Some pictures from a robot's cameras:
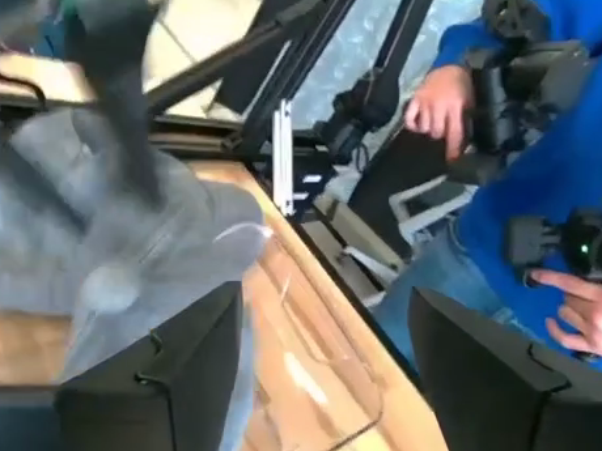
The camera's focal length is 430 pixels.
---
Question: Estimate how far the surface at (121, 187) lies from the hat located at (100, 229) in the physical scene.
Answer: around 0.035 m

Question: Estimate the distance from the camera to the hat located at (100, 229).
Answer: around 0.307 m

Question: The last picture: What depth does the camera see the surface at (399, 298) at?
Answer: around 0.951 m

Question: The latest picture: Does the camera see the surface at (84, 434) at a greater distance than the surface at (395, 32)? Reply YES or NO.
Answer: NO

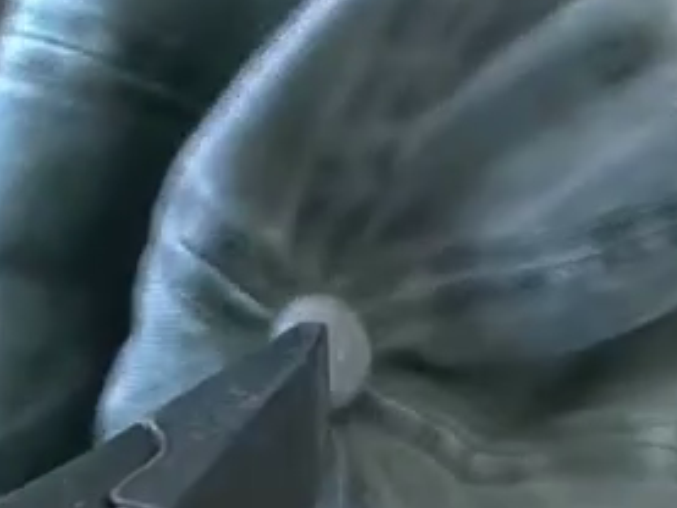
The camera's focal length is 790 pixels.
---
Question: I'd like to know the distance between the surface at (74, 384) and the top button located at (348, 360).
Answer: around 0.045 m

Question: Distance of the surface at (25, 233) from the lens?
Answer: around 0.125 m

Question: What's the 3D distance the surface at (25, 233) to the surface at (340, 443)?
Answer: around 0.056 m

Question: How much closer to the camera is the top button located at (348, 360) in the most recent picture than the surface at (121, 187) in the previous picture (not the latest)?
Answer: 0.201 m

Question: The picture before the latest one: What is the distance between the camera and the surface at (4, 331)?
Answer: around 0.279 m

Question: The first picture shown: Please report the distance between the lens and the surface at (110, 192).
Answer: around 0.313 m

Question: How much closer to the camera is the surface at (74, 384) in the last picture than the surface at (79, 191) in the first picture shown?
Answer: 0.173 m

